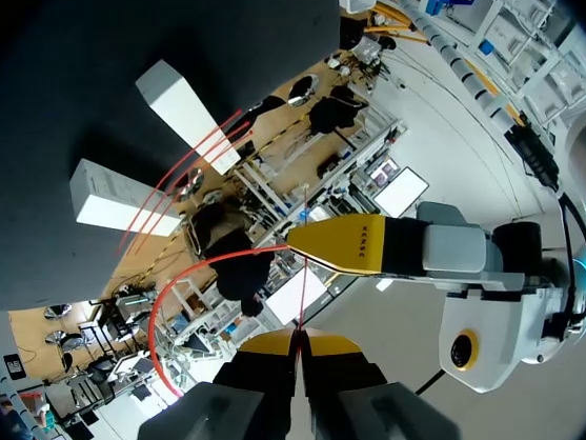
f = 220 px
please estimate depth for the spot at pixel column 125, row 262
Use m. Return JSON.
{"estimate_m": 1.74}
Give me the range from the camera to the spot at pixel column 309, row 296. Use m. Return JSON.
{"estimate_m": 2.20}
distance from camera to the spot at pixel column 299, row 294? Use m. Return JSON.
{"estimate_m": 2.23}
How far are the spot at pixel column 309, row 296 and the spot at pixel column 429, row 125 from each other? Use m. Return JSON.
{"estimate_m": 2.59}
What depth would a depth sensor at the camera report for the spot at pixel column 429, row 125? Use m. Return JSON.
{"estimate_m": 2.30}
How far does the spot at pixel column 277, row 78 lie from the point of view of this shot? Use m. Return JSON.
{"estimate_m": 0.49}
